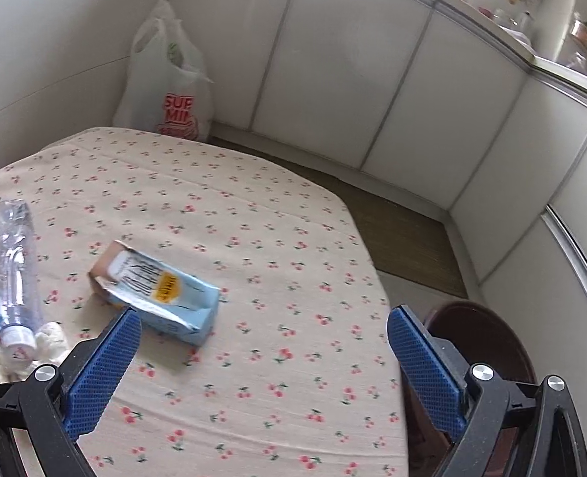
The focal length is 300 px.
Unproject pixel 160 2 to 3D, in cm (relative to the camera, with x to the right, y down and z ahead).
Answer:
(-37.1, -68.7, 62.4)

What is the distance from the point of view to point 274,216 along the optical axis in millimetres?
424

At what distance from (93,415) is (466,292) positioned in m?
1.06

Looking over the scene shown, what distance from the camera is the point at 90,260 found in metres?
0.27

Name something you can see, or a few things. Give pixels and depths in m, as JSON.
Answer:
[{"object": "brown bin", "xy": [478, 338], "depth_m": 0.402}, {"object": "worktop", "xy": [245, 396], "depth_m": 0.238}, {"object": "flattened light blue carton", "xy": [157, 288], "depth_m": 0.255}, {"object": "white plastic bag", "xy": [166, 85], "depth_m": 0.706}]

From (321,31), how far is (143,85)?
53.9 cm

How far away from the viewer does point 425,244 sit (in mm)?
1007

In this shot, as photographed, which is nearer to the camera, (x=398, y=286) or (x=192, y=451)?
(x=192, y=451)

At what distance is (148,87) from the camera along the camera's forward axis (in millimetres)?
693

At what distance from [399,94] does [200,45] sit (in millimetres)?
651

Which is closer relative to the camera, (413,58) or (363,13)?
(363,13)

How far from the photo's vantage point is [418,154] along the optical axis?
0.96m

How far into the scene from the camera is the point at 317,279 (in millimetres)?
364

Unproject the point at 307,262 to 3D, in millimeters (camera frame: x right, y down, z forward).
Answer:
(18, 30, 379)

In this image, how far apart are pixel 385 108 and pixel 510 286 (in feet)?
2.13

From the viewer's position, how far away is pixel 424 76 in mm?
787

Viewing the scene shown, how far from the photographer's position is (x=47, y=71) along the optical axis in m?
0.41
